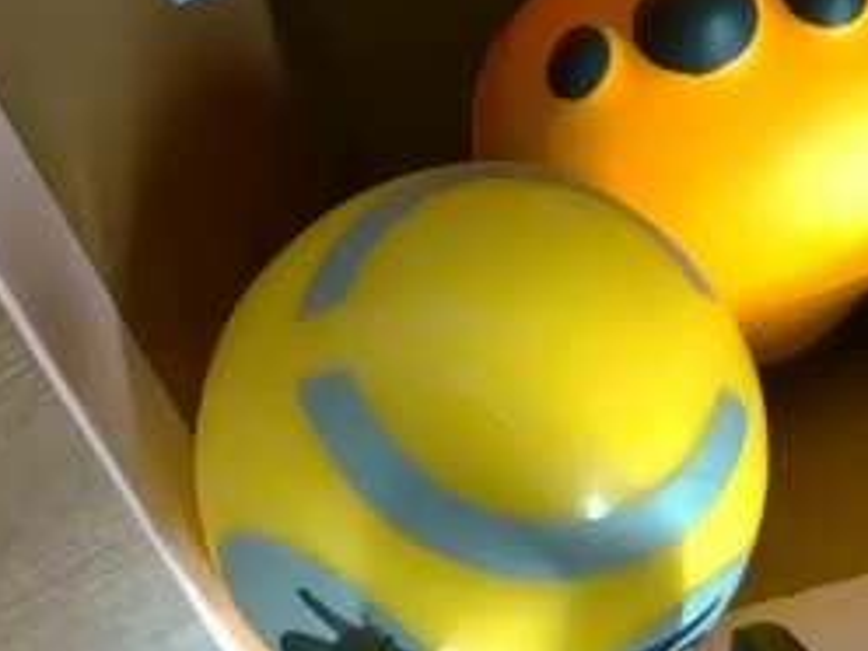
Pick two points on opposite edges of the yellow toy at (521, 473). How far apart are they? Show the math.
Actual size ≈ 5.5 cm
Edges: (238, 306), (729, 595)
Apparent size = sqrt((729 - 238)^2 + (595 - 306)^2) = 570 px
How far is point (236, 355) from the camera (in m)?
0.109
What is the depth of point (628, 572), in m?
0.102
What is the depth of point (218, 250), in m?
0.141
